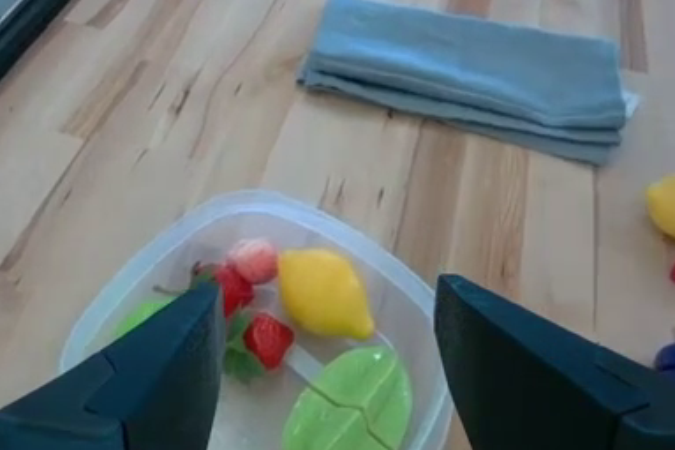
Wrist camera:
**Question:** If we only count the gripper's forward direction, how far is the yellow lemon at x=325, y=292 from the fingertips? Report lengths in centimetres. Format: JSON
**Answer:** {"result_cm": 16.5}

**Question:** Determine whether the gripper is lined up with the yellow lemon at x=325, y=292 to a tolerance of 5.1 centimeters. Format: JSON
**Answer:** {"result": false}

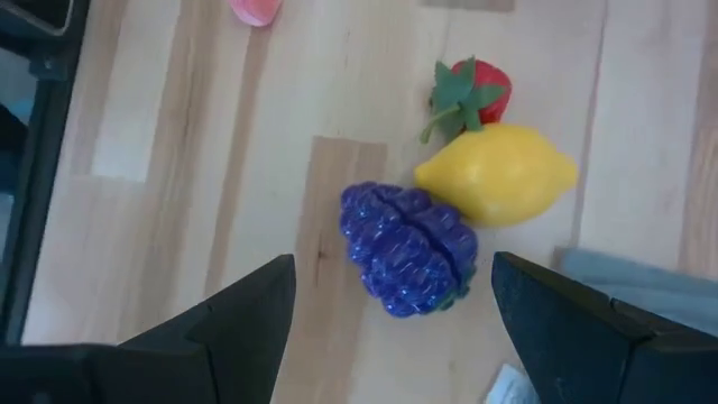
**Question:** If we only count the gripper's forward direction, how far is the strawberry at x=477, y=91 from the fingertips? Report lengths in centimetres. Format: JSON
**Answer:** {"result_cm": 5.9}

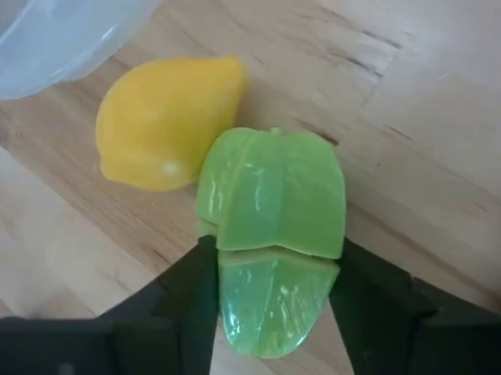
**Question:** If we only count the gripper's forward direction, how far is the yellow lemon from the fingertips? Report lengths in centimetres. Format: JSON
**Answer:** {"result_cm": 0.7}

